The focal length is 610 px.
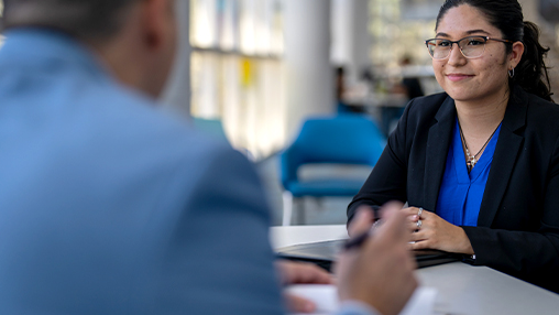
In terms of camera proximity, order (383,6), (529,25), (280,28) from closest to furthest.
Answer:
(529,25), (280,28), (383,6)

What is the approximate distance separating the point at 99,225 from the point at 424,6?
773 inches

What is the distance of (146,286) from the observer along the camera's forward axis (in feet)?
1.45

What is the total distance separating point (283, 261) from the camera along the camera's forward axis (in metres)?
1.16

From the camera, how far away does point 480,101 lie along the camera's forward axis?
5.57 ft

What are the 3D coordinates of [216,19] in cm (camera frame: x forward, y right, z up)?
(657, -68, 148)

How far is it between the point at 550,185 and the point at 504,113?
249mm

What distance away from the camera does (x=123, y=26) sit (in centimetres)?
56

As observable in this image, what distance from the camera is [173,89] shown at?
3227 mm

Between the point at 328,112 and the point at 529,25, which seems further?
the point at 328,112

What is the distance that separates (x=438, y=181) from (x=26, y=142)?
1.36m

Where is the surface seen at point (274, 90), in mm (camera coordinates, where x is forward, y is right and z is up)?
(9830, -80, 1067)

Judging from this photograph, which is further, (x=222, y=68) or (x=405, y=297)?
(x=222, y=68)

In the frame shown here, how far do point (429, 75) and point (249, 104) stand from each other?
591 centimetres

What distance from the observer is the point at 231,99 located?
23.9 ft

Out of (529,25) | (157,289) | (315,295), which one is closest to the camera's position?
(157,289)

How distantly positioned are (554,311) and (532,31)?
0.98m

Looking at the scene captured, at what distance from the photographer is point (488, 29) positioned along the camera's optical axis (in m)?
1.65

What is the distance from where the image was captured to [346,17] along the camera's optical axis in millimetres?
17822

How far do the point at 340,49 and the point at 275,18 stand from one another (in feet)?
27.4

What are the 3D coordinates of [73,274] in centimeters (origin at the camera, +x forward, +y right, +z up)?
(46, -15, -9)

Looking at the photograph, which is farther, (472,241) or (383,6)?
(383,6)

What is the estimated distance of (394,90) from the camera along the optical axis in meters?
10.6
